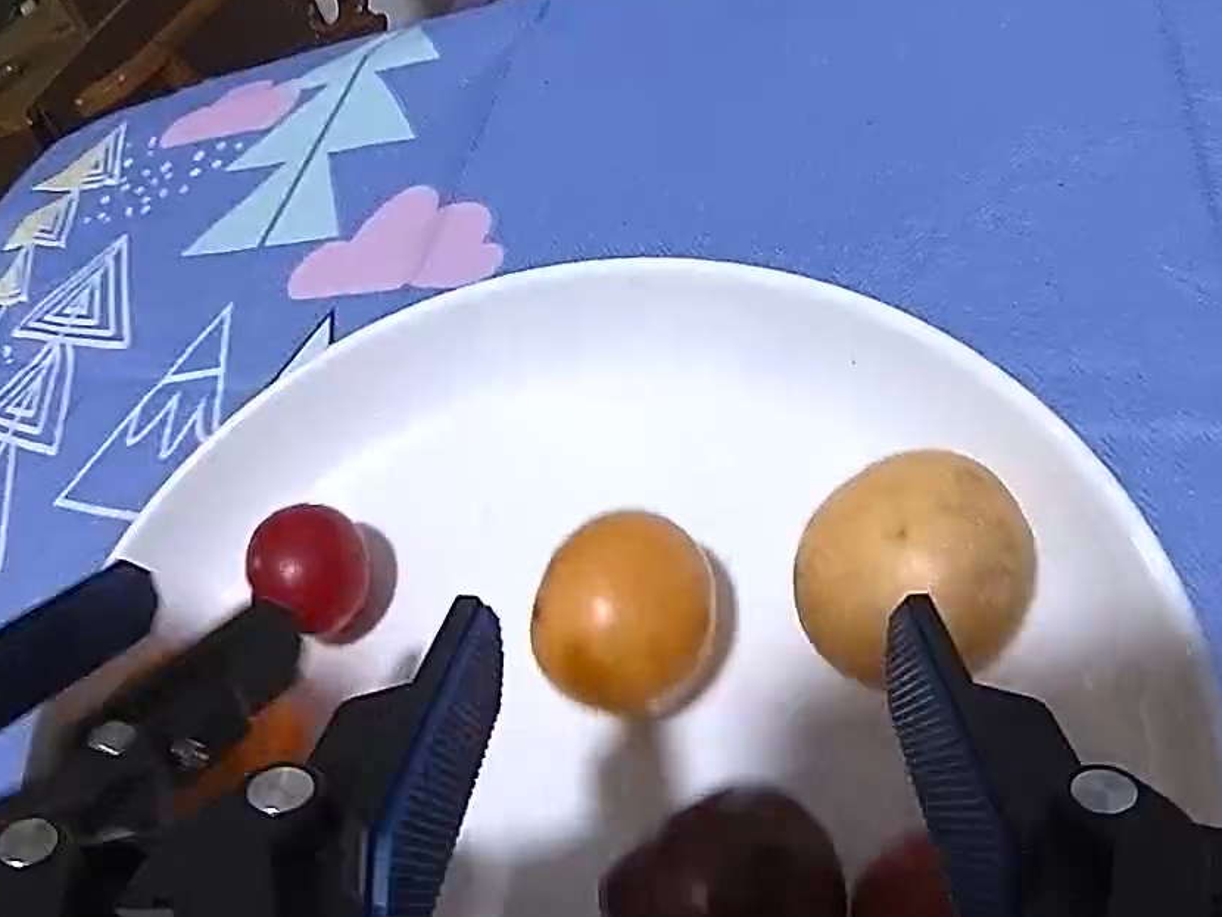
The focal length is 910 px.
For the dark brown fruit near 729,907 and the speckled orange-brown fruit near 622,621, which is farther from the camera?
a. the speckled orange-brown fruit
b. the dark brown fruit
a
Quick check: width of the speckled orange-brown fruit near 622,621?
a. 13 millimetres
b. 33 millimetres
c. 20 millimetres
b
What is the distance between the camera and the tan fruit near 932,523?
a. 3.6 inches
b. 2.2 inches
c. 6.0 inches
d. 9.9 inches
c
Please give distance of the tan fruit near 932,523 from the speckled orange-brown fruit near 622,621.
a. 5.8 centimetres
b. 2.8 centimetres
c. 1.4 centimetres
a
